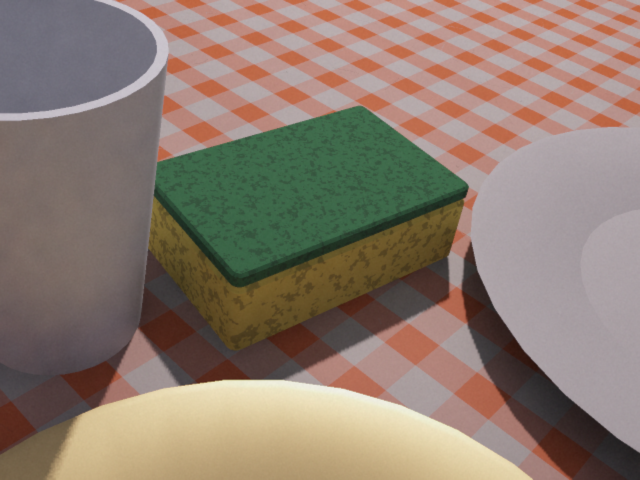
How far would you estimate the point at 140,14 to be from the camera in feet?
0.706

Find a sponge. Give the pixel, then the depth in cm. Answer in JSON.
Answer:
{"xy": [299, 220], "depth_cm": 25.3}

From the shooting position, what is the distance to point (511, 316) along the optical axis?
25.6 cm

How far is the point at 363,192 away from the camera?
0.270 metres

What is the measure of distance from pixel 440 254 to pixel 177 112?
0.502 ft

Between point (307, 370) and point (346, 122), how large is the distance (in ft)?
0.357

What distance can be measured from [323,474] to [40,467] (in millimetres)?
75

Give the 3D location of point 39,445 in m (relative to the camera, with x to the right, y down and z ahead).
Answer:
(-0.074, 0.055, 0.198)

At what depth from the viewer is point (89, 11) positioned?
0.221 meters

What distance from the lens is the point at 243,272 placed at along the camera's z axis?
23.0cm

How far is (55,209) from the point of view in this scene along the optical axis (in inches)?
7.41

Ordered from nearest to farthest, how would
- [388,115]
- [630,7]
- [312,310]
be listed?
[312,310], [388,115], [630,7]

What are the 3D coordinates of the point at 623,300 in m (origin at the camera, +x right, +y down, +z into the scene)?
(0.117, 0.023, 0.289)

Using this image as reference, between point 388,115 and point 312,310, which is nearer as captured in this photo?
point 312,310

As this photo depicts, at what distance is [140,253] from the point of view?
228 millimetres

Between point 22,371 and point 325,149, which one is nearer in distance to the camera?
point 22,371

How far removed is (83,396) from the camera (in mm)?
232

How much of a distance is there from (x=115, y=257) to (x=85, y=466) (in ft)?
0.189
